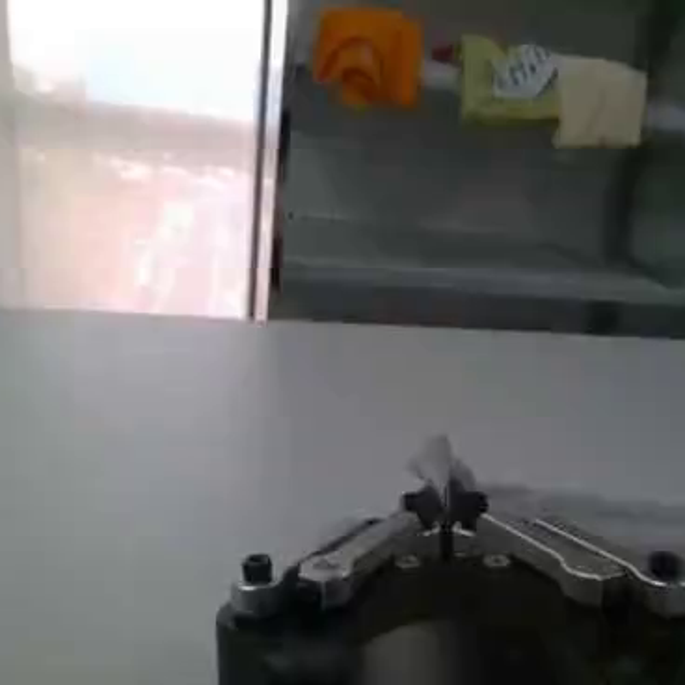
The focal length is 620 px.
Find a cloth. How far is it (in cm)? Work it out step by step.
Pixel: (367, 60)
Edges: (313, 57), (421, 57)
Size in pixels = 421 - 313 = 108 px
True size ~ 18.3 cm
Distance from the camera = focal length * true size / size in pixels = 620 * 18.3 / 108 = 105.1 cm
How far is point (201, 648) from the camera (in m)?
0.229
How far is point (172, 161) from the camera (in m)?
1.525
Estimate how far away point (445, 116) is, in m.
1.448
